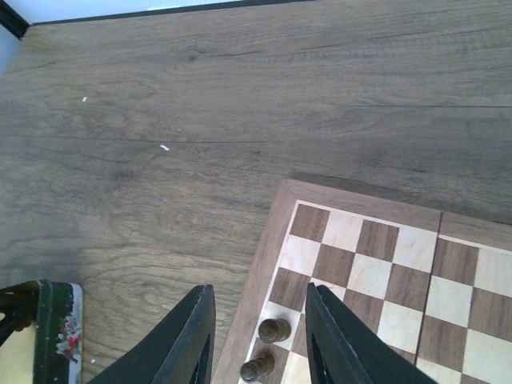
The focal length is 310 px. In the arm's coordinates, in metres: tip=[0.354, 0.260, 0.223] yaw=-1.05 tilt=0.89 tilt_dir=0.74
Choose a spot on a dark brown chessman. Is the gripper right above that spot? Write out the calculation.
Dark brown chessman: at (274, 330)
Spot straight below the gripper: (319, 323)
Error right in the image ~ -0.025 m
Error up in the image ~ -0.007 m
Image right, in the arm's axes = (cos(yaw), sin(yaw)) = (cos(-1.05), sin(-1.05)) = (0.498, -0.867)
Image up, in the arm's axes = (-sin(yaw), cos(yaw)) = (0.867, 0.498)
Move = error right * image right + error up * image up = -0.025 * (0.498, -0.867) + (-0.007) * (0.867, 0.498) = (-0.019, 0.018) m
New position = tip + move = (0.354, 0.260) + (-0.019, 0.018) = (0.335, 0.278) m
Length of the move = sqrt((-0.019)**2 + 0.018**2) = 0.026 m
Lined up (within 0.02 m)? 0.026 >= 0.02, so no
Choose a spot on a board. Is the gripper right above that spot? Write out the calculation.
Board: at (429, 288)
Spot straight below the gripper: (319, 323)
Error right in the image ~ 0.088 m
Error up in the image ~ 0.023 m
Image right, in the arm's axes = (cos(yaw), sin(yaw)) = (cos(-1.05), sin(-1.05)) = (0.498, -0.867)
Image up, in the arm's axes = (-sin(yaw), cos(yaw)) = (0.867, 0.498)
Move = error right * image right + error up * image up = 0.088 * (0.498, -0.867) + 0.023 * (0.867, 0.498) = (0.064, -0.065) m
New position = tip + move = (0.354, 0.260) + (0.064, -0.065) = (0.418, 0.195) m
Length of the move = sqrt(0.064**2 + (-0.065)**2) = 0.091 m
Lined up (within 0.02 m)? 0.091 >= 0.02, so no
